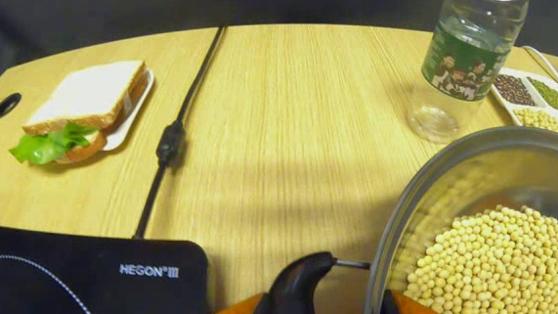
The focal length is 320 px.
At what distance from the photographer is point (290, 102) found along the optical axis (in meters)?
0.30

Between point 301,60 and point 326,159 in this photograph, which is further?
point 301,60

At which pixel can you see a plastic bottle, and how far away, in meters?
[475, 49], 0.177 meters

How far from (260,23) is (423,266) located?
17.93 inches

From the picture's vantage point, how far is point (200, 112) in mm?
298

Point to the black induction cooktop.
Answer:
(59, 292)

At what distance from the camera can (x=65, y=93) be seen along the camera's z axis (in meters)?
0.27

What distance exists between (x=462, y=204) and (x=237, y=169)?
0.17 metres

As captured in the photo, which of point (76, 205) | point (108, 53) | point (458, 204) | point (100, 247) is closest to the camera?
point (100, 247)

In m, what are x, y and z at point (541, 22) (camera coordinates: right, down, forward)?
(0.507, -0.320, 0.401)

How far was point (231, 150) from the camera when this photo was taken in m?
0.26

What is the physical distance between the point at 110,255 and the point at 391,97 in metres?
0.30

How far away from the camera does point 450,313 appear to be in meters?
0.14

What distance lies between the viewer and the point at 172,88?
1.080 ft

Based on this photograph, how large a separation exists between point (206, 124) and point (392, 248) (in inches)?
8.36

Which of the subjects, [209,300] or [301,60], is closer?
[209,300]

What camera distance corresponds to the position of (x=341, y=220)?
210 millimetres

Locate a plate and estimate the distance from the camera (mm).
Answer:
(125, 125), 270 mm

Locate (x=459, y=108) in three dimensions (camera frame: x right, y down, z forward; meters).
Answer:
(0.146, -0.048, 0.222)

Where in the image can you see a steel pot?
[479, 175]

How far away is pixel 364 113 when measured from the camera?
289 mm
